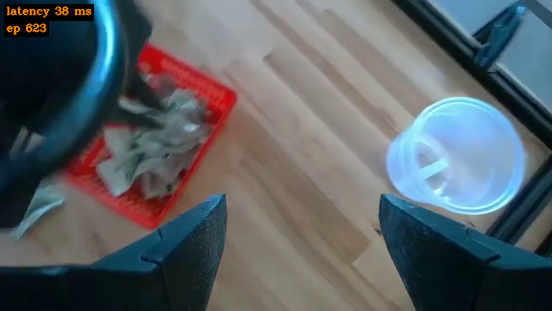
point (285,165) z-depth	12.9in
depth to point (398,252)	3.6in
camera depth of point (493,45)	13.2in
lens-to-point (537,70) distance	14.2in
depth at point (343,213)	12.7in
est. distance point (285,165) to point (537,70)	13.8in
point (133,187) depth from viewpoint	12.0in
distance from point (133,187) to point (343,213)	9.3in
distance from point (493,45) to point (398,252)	14.4in
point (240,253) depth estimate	12.1in
